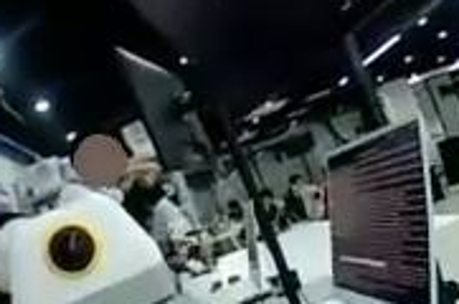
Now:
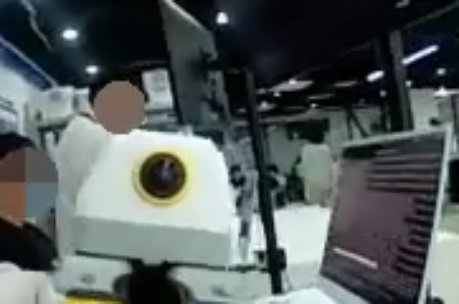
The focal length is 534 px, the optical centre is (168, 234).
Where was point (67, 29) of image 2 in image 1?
[38, 101]
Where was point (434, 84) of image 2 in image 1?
[406, 73]
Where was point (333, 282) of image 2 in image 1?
[348, 290]
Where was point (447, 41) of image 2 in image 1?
[408, 28]
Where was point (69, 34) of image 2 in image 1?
[41, 106]
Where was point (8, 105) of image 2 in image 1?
out of view
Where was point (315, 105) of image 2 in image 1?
[295, 122]
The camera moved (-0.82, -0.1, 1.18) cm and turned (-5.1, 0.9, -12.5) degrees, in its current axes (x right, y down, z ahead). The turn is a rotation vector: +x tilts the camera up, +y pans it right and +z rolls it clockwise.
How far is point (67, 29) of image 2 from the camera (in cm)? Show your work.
In image 1: (38, 101)
Lens distortion: too large to triangulate
Depth ~ 449.7 cm
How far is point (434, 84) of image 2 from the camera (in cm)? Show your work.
In image 1: (406, 73)
Lens distortion: too large to triangulate
Depth ~ 500.7 cm
